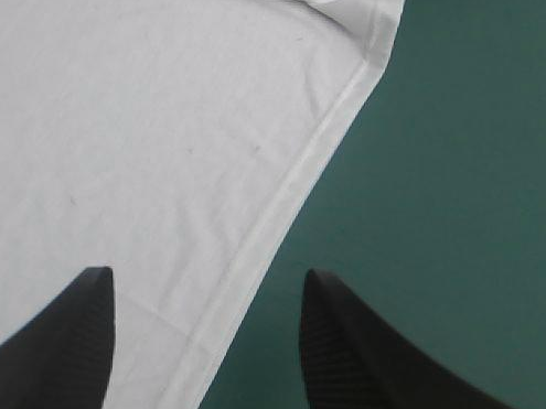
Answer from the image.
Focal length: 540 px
* **the hem at (291,201) left/right from fingers:** Right 6.1 cm.
* **gripper advance to level with the hem at (291,201):** 24.7 cm.
